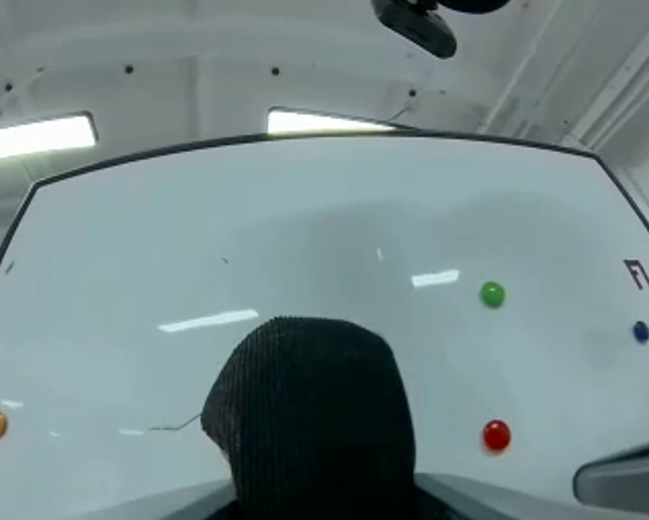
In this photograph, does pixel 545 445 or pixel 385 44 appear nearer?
pixel 545 445

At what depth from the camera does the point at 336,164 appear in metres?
0.48

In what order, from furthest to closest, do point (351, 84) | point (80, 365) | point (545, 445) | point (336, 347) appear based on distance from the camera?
point (351, 84) → point (80, 365) → point (545, 445) → point (336, 347)

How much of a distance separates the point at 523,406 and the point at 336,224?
0.994ft

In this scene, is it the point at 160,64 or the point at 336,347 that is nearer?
the point at 336,347

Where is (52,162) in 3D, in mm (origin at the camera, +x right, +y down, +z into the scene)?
(-2132, -861, 1982)

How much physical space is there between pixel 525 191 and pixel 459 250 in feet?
0.69

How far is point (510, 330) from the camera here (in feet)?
1.03

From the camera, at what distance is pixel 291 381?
8.6 centimetres

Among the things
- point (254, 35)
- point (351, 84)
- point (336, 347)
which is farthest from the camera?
point (351, 84)

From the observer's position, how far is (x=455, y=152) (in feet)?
1.68

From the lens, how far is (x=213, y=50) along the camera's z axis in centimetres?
196.9

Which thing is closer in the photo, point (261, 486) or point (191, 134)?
point (261, 486)

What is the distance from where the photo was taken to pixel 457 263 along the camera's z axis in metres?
0.37

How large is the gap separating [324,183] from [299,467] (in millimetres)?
415

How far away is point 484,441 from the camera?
0.796ft

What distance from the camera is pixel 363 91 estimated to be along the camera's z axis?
7.654ft

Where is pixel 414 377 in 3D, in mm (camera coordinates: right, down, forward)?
(90, 114, 282)

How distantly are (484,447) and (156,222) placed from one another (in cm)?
48.1

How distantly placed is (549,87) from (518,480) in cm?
298.7

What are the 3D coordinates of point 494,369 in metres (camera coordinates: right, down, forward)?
(0.180, 0.110, 0.287)

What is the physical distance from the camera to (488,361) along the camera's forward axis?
293 millimetres

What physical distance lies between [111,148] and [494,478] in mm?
3214
